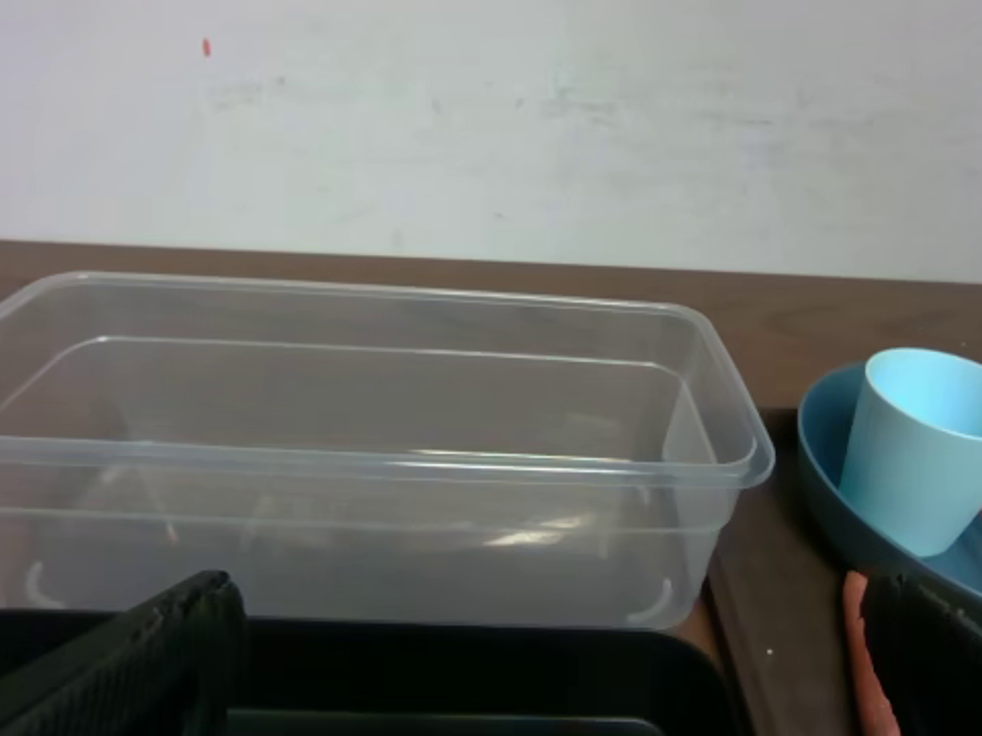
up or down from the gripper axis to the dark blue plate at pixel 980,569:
Down.
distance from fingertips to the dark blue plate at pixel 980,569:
318 millimeters.
